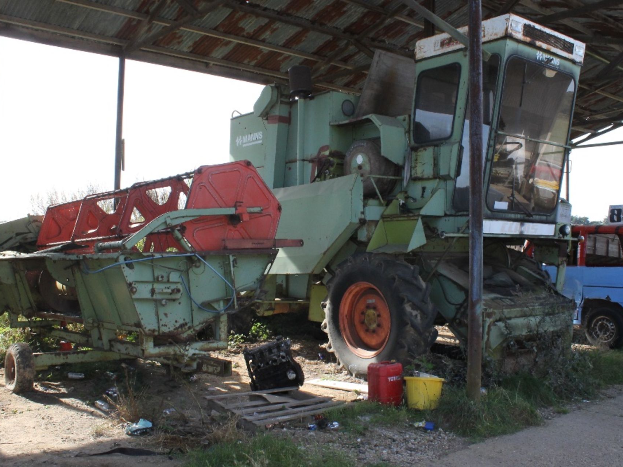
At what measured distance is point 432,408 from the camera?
5.29 m

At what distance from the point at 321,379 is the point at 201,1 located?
6.50 metres

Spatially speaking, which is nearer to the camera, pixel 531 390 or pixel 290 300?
pixel 531 390

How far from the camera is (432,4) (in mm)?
10198

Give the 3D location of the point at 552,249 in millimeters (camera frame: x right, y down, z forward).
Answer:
(3098, 207, 7988)

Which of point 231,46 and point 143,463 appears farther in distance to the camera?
point 231,46

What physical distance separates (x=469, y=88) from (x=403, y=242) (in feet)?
5.85

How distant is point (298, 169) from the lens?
8453 millimetres

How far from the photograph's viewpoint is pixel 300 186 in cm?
787

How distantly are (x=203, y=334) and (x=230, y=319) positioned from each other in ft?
5.92

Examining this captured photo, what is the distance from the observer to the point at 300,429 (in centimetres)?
482

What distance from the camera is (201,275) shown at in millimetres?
5749

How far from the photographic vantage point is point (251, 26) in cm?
1081

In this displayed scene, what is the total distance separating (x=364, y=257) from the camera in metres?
6.68

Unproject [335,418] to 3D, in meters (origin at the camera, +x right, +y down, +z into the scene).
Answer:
(0.19, 1.50, 5.02)

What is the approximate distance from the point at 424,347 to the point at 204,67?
25.5 feet

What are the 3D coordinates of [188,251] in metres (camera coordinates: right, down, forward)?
(-1.12, 0.16, 5.63)

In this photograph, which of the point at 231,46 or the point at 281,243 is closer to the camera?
the point at 281,243

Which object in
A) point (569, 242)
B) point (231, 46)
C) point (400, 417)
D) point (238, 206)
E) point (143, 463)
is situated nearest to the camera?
point (143, 463)

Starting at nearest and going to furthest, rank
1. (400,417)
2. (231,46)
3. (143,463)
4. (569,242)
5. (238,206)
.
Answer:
(143,463) → (400,417) → (238,206) → (569,242) → (231,46)

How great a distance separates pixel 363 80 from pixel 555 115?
285 inches

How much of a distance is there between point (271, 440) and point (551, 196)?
4833 millimetres

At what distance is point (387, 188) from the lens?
745 centimetres
